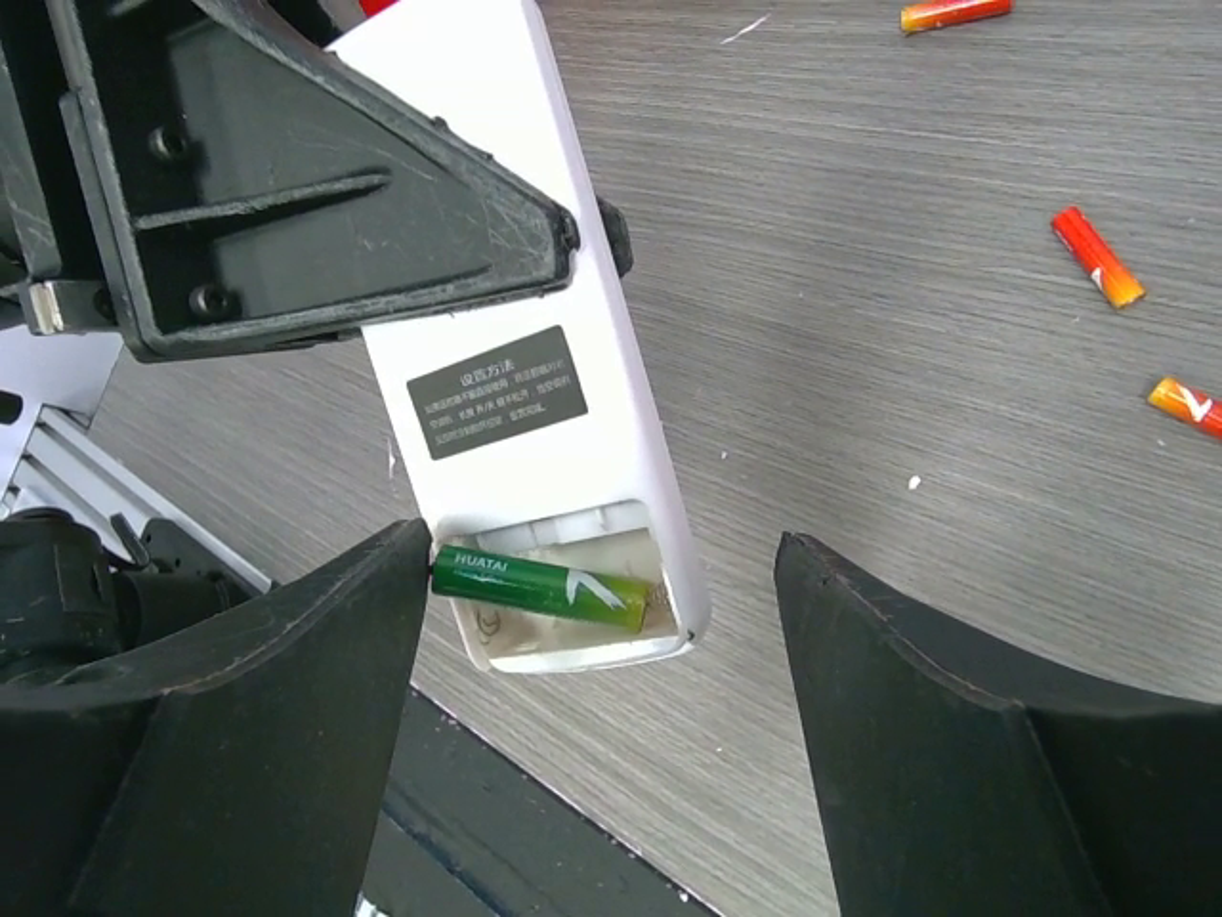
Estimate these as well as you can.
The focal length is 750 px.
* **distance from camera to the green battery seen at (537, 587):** 14.6 cm
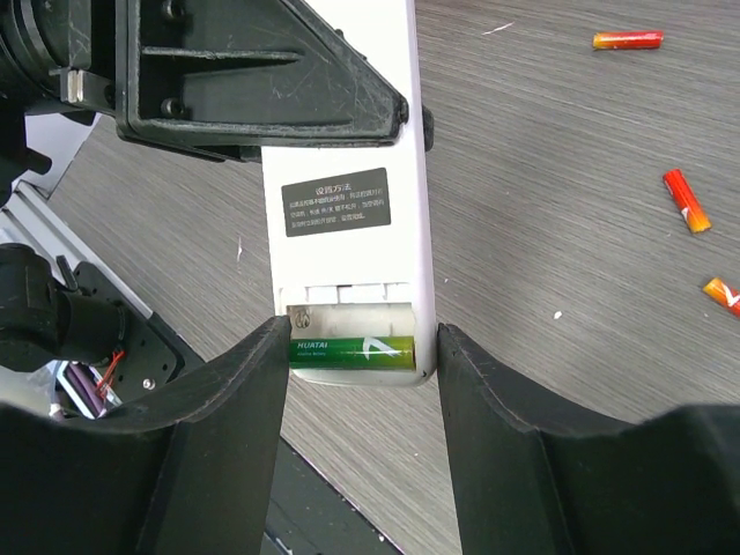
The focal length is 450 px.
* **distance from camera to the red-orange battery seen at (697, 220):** 26.9 cm
